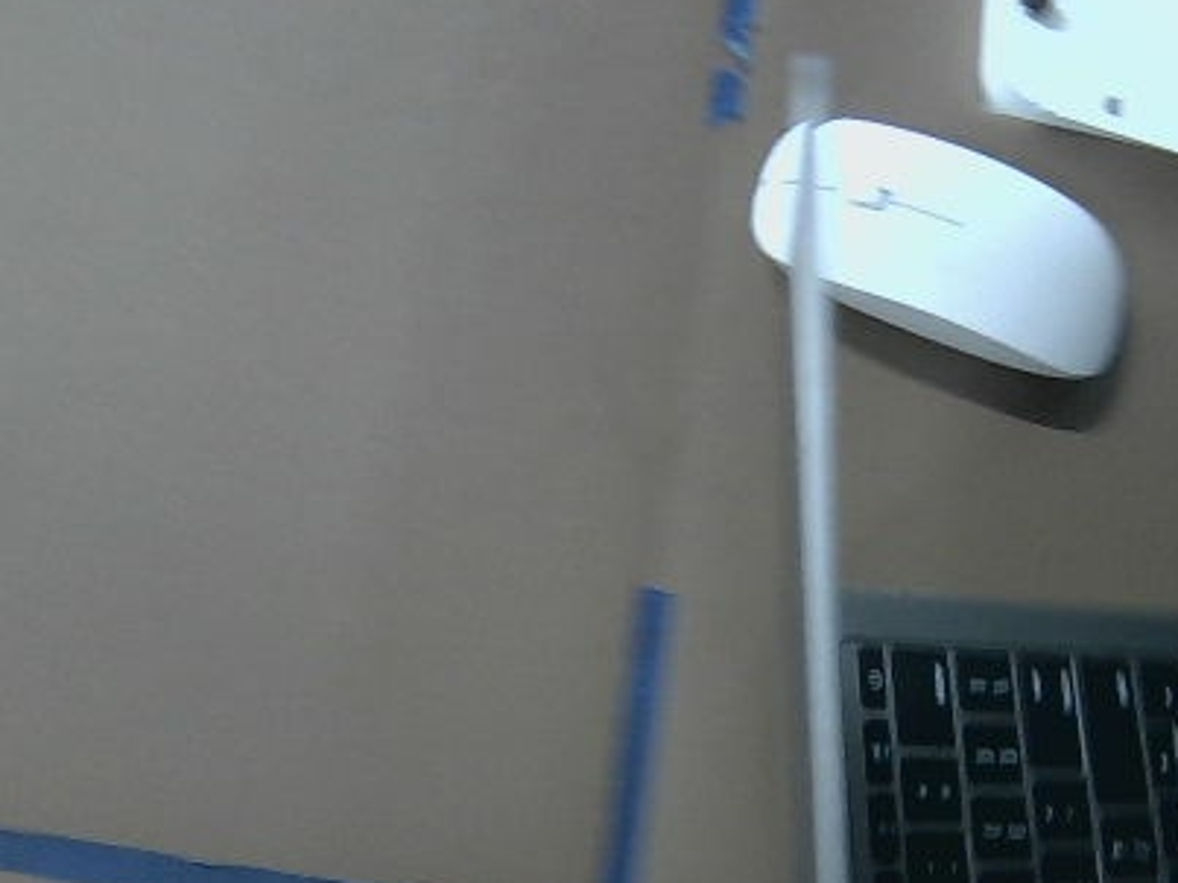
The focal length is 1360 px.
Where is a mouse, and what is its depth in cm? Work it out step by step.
Location: (948, 244)
Edge pixels: (933, 341), (994, 158)
Span in pixels = √((994 - 933)² + (341 - 158)²) = 193 px
True span ≈ 5.7 cm
Depth = focal length · true span / span in pixels = 1360 · 5.7 / 193 = 40.2 cm
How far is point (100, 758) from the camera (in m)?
0.313
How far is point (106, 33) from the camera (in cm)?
36.2
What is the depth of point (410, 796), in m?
0.327
